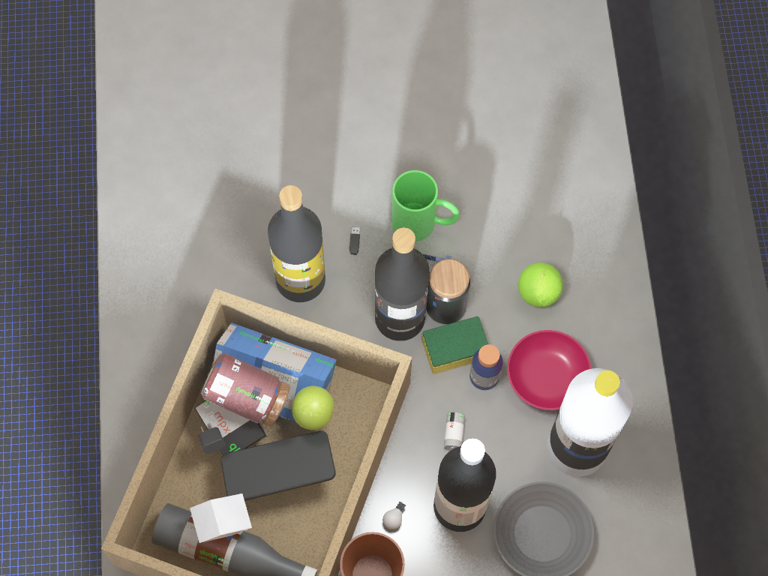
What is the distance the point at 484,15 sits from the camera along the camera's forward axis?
2.474 metres

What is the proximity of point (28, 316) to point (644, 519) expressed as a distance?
4.574ft

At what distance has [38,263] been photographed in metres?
3.048

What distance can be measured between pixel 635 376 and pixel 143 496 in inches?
29.14

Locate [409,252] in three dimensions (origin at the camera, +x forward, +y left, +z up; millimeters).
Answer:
(2014, -33, 47)

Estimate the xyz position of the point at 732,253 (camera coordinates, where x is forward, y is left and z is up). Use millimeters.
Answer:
(2197, -506, 50)

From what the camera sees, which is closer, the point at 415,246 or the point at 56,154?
the point at 415,246

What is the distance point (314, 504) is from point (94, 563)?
0.817 m

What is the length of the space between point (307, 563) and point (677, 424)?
2.645ft

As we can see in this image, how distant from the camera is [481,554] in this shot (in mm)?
2149

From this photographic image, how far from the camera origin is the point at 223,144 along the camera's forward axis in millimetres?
2384

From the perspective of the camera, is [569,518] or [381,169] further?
[381,169]

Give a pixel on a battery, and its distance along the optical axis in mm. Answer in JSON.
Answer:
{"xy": [454, 430], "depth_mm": 2189}

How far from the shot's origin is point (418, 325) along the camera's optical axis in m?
2.231

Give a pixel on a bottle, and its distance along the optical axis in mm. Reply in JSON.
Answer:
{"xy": [589, 421], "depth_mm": 1968}

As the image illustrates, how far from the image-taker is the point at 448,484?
198.1 centimetres

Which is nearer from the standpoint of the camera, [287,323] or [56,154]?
[287,323]

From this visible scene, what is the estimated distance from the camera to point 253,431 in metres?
2.139

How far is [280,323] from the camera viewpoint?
216.0 cm
